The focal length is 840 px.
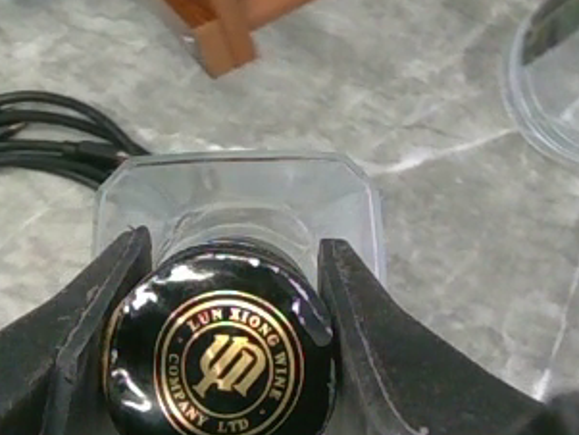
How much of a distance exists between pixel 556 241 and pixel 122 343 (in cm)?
37.3

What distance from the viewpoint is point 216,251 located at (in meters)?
0.107

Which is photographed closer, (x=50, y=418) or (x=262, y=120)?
(x=50, y=418)

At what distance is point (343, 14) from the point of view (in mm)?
435

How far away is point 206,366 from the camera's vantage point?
0.101m

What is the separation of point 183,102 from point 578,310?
229 millimetres

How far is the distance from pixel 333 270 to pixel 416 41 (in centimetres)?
33.9

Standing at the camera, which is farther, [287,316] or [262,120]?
[262,120]

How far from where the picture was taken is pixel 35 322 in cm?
10.0

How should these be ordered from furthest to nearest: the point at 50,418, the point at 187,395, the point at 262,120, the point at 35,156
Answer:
the point at 262,120
the point at 35,156
the point at 187,395
the point at 50,418

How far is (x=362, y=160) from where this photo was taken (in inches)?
16.86

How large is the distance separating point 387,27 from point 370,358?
37.0cm

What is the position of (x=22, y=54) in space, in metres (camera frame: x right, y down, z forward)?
(-0.134, -0.081, 0.408)

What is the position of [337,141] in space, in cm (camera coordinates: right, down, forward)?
(2.4, -3.9, 42.8)

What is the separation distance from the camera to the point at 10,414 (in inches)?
2.79

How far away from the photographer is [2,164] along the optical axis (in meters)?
0.392

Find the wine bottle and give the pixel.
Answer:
(235,195)

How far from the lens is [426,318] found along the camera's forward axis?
16.79 inches
